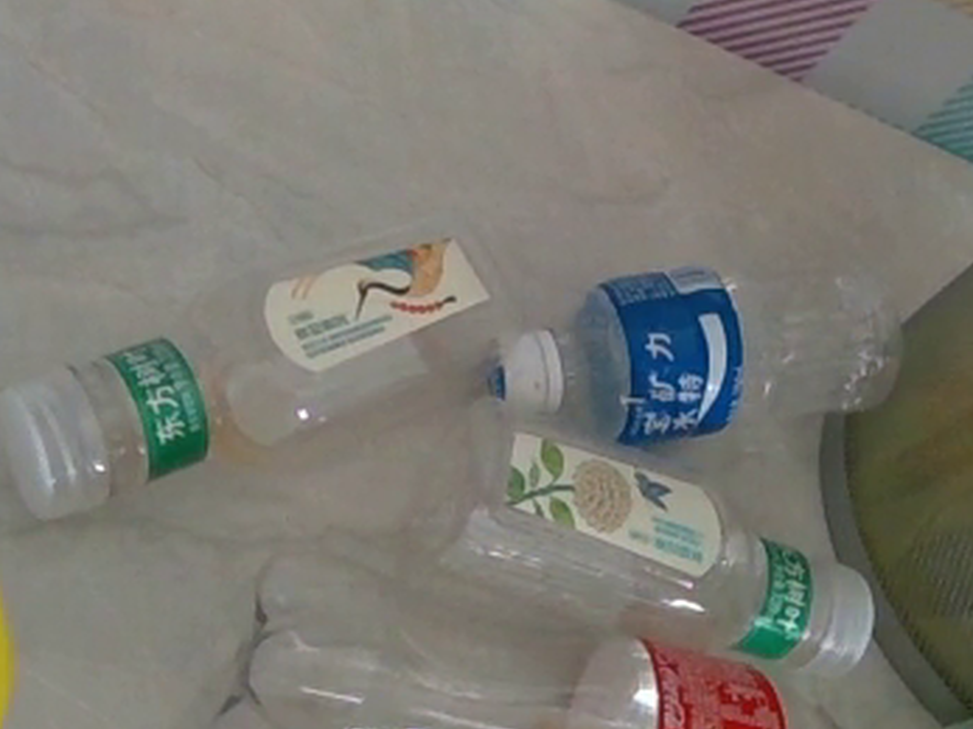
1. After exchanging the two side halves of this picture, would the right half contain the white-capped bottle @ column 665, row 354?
no
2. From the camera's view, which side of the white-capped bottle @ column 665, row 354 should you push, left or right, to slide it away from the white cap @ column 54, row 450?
left
